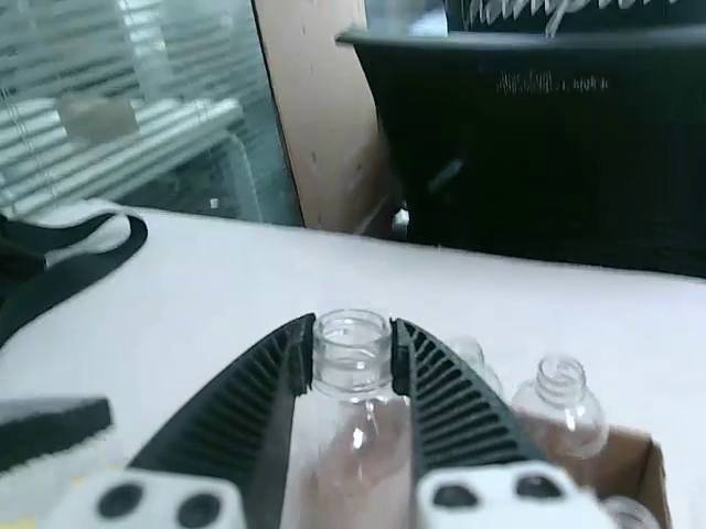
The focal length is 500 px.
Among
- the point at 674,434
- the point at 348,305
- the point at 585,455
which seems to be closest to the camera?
the point at 585,455

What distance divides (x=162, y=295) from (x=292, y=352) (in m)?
0.421

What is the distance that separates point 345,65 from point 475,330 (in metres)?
1.079

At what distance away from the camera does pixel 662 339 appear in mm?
379

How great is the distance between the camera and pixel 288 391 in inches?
4.41

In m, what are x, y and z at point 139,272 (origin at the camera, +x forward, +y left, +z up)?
(0.541, 0.242, -0.009)

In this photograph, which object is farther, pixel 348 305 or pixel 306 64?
pixel 306 64

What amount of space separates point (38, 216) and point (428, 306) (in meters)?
0.638

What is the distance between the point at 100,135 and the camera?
850mm

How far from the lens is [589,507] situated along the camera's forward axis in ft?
0.237

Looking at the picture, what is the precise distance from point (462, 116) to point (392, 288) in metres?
0.203

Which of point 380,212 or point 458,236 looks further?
point 380,212

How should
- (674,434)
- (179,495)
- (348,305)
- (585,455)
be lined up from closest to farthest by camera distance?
(179,495)
(585,455)
(674,434)
(348,305)

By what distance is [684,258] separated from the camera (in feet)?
1.859

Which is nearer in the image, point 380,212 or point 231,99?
point 231,99

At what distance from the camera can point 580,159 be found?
19.87 inches

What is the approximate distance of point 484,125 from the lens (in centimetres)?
52.2

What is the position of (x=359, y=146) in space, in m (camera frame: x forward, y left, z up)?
(1.437, 0.010, 0.344)

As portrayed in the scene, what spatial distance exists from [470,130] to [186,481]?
515 mm

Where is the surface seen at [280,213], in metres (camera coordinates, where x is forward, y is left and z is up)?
(1.247, 0.205, 0.130)

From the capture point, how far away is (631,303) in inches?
16.40

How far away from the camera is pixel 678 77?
0.423 metres

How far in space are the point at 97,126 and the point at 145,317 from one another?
52.6 centimetres
